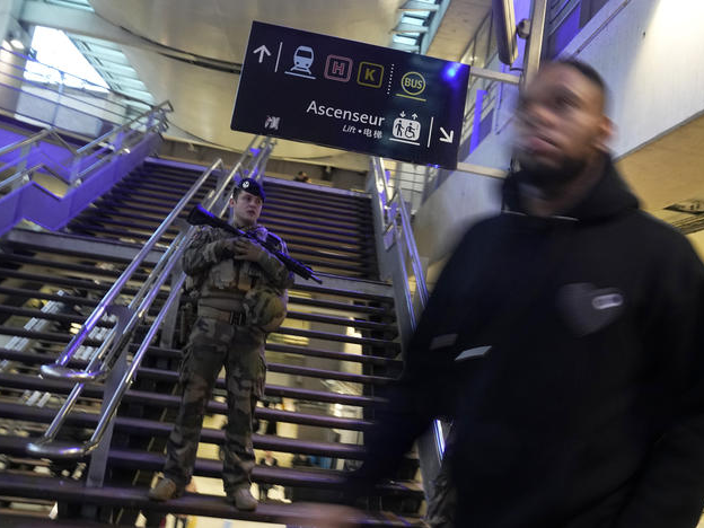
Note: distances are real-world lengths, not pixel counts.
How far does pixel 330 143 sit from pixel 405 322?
214 cm

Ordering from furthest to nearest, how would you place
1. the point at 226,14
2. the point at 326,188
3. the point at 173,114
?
the point at 173,114
the point at 226,14
the point at 326,188

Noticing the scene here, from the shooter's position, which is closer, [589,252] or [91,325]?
[589,252]

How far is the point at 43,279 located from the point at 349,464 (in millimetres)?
3742

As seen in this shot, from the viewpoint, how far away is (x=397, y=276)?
6880 millimetres

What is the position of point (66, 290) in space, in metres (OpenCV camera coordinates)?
(-4.81, 0.45, 9.89)

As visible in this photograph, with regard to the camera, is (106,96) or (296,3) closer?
(296,3)

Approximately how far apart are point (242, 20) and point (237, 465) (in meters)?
12.2

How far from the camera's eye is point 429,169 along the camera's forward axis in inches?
438

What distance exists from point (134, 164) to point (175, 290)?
631 centimetres

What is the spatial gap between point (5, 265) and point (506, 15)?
5.58 m

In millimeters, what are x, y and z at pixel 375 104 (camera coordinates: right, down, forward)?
(194, -1338, 4909)

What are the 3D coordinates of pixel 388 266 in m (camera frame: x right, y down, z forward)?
(0.48, 0.04, 7.66)

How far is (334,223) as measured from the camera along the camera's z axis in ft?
31.1

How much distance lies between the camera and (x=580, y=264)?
932 mm

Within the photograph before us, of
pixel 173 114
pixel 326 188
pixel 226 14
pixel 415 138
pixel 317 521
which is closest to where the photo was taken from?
pixel 317 521

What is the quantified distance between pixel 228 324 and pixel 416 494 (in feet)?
6.09

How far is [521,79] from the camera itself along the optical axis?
12.6 ft

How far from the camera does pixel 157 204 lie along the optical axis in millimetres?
9026

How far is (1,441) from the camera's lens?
13.0ft

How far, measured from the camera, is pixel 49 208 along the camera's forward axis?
7229 mm

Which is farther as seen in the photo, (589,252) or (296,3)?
(296,3)

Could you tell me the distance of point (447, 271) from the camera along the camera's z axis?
1227 mm
